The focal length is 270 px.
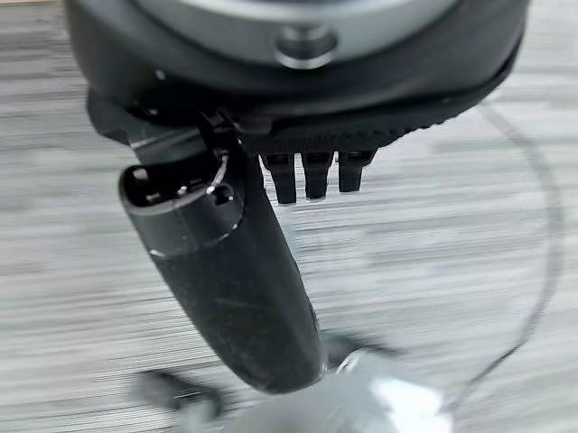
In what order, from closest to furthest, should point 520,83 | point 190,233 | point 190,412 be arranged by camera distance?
point 190,233
point 190,412
point 520,83

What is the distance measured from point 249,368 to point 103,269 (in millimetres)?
616

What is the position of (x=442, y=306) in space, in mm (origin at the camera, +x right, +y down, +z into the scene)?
(331, 175, 592)

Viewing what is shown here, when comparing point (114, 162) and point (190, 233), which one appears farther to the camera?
point (114, 162)

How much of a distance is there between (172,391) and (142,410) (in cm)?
6.5

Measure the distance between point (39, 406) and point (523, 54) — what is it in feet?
4.50

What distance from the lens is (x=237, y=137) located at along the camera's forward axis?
0.07m

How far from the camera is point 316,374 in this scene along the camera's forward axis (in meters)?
0.11

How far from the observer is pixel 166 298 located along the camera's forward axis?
1.862 ft

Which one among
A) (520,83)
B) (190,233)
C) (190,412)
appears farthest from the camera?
(520,83)

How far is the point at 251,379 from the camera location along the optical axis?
3.86 inches

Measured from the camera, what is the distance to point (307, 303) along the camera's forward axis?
0.10 metres

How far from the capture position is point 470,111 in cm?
66.4

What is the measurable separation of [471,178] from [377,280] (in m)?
0.33

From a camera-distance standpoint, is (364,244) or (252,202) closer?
(252,202)

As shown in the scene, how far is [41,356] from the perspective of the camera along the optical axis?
0.54m

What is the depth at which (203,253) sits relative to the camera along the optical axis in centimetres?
6.6

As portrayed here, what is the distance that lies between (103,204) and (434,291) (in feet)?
2.48

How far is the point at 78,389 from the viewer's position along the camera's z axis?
53.4 centimetres

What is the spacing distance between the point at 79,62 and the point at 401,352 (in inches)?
25.91

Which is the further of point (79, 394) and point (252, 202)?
point (79, 394)

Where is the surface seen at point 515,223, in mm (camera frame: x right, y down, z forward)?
(519, -6, 626)

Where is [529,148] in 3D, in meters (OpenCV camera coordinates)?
(0.578, -0.186, 0.654)
